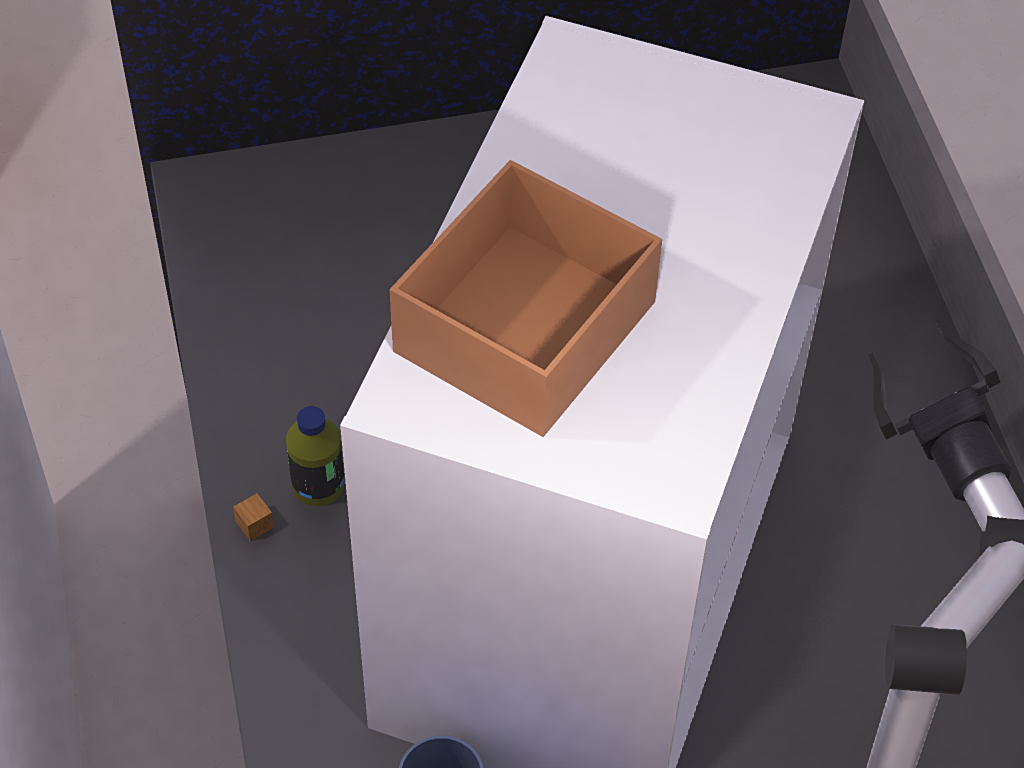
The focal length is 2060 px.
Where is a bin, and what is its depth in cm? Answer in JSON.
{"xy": [525, 296], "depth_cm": 178.0}
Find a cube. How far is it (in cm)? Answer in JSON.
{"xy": [253, 517], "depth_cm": 226.1}
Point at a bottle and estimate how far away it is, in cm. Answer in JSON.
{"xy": [315, 458], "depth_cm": 223.3}
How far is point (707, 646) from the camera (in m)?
2.199
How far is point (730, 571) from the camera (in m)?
2.254
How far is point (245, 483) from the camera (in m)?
2.323
